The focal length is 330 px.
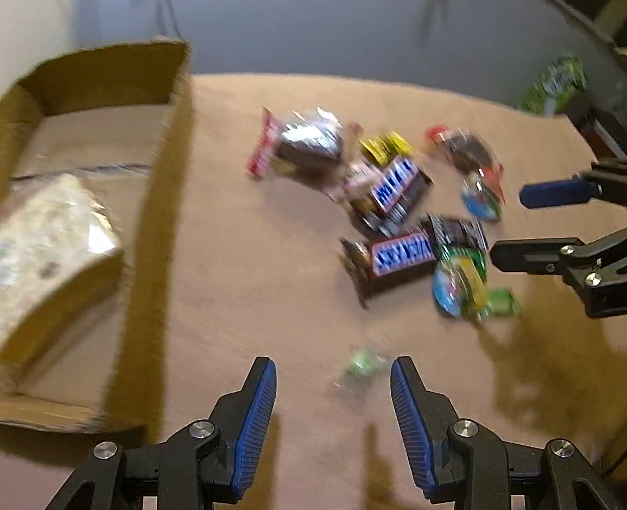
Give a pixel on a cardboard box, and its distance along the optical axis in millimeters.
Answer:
(165, 147), 187 millimeters

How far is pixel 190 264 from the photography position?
0.637ft

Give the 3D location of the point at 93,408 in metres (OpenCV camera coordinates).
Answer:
(-0.122, 0.080, 0.138)

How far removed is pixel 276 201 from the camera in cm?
22.6

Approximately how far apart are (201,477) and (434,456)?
5.5 centimetres

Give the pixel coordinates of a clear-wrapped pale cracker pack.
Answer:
[41,256]

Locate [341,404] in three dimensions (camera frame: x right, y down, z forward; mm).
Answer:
(15, 84, 173)

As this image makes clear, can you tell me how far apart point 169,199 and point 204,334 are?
0.310 feet

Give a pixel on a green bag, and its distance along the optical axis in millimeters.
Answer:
[555,82], 658 millimeters

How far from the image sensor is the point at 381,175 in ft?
0.82

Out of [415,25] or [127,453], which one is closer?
[127,453]

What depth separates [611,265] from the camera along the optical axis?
9.5 cm

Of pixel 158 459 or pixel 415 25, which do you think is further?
pixel 415 25

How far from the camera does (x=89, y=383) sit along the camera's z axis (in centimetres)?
14.3

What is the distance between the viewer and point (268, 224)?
217 millimetres

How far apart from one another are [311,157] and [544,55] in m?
0.92

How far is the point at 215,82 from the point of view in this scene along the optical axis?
0.911 feet

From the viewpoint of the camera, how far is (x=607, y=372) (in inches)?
8.52

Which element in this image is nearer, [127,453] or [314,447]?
[127,453]

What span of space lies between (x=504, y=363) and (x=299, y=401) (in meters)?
0.15

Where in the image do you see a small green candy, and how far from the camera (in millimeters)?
[364, 364], 186 millimeters

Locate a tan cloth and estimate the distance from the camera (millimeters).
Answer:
(286, 463), 152 millimeters
